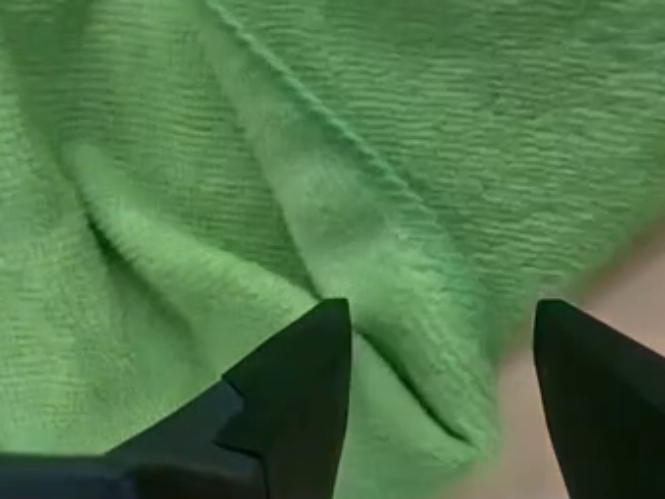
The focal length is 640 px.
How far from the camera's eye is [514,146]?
11.0 cm

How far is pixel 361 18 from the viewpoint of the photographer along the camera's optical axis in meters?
0.112

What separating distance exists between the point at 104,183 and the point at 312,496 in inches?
3.10

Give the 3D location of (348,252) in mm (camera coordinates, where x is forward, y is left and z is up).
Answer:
(119, -3, 0)

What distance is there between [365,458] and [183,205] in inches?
2.41

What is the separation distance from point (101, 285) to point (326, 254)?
1.83 inches

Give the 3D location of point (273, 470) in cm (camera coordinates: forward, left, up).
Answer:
(6.1, 0.5, -2.0)

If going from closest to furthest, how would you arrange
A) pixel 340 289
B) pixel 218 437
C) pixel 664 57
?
pixel 218 437
pixel 664 57
pixel 340 289

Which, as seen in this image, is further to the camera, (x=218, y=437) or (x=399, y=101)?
(x=399, y=101)

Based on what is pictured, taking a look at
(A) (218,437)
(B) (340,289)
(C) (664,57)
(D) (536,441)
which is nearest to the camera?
(A) (218,437)

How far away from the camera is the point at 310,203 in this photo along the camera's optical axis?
0.119m

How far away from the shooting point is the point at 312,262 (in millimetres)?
122

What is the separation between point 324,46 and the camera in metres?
0.115

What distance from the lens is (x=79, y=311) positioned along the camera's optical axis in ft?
0.429

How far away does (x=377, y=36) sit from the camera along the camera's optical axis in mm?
112

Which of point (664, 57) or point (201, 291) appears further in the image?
point (201, 291)

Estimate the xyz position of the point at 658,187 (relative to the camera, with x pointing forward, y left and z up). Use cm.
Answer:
(10.8, -5.8, 1.1)

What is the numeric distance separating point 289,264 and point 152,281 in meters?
0.028

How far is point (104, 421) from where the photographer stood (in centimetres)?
13.8

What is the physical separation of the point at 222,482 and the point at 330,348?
0.039 metres

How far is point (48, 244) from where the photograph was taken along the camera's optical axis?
5.03 inches

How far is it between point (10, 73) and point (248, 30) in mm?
44

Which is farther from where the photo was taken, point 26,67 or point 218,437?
point 26,67
